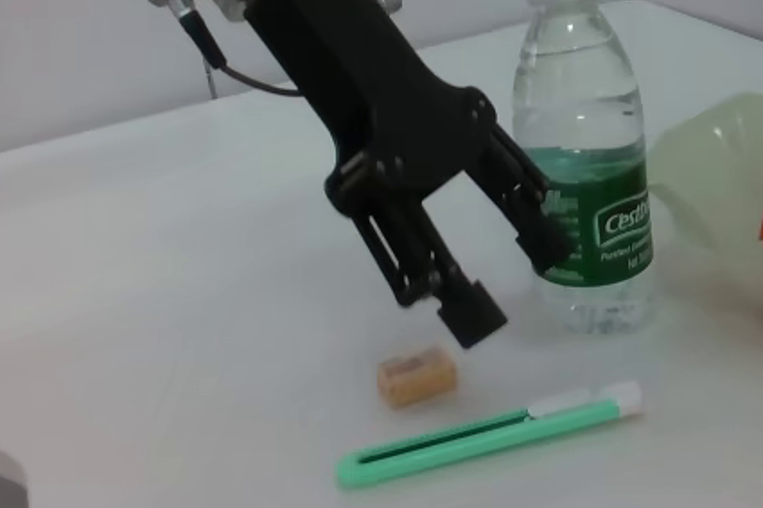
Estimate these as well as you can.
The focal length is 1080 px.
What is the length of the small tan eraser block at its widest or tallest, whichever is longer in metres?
0.034 m
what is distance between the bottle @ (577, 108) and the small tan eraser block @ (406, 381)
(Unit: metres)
0.141 m
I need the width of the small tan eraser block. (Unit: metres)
0.019 m
